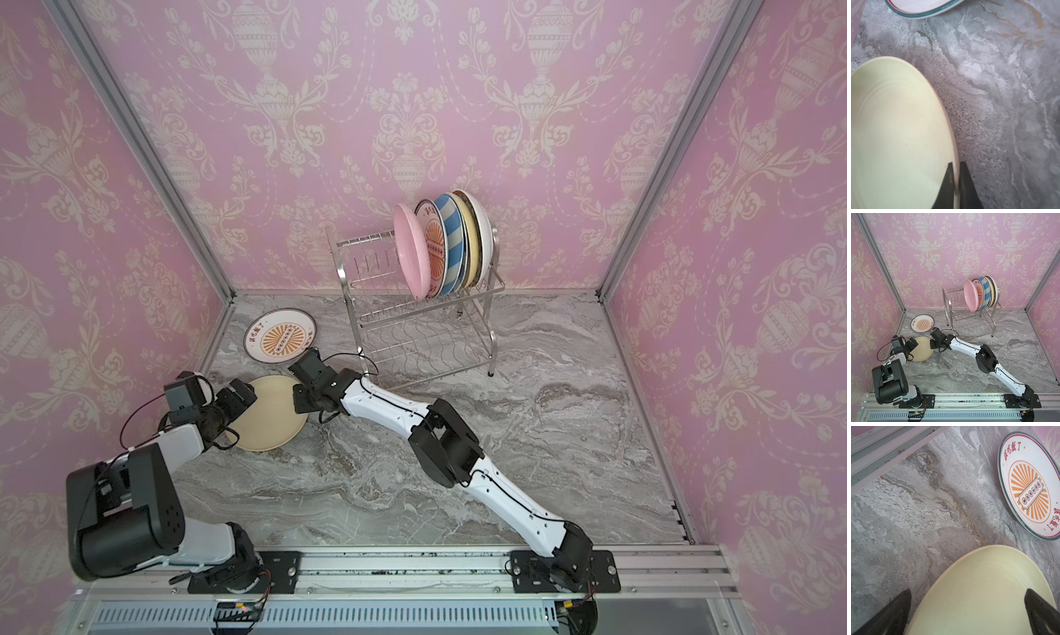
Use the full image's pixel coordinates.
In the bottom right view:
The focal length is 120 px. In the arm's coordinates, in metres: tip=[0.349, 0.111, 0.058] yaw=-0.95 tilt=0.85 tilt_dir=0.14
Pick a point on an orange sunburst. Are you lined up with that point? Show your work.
Orange sunburst: at (1031, 485)
Going straight down, the gripper lands at: (949, 585)
Error right in the picture ≈ 0.166 m
Error up in the picture ≈ 0.165 m
Picture right, in the arm's axes = (cos(yaw), sin(yaw)) = (cos(-0.95), sin(-0.95)) = (0.582, -0.813)
Picture up, in the arm's axes = (-sin(yaw), cos(yaw)) = (0.813, 0.582)
Move = error right * picture right + error up * picture up = 0.166 * (0.582, -0.813) + 0.165 * (0.813, 0.582) = (0.231, -0.039) m
New position = tip + move = (0.349, 0.111) + (0.231, -0.039) = (0.580, 0.072) m
Distance to move = sqrt(0.231^2 + (-0.039)^2) = 0.234 m
Lined up (within 0.02 m)? 0.234 >= 0.02, so no
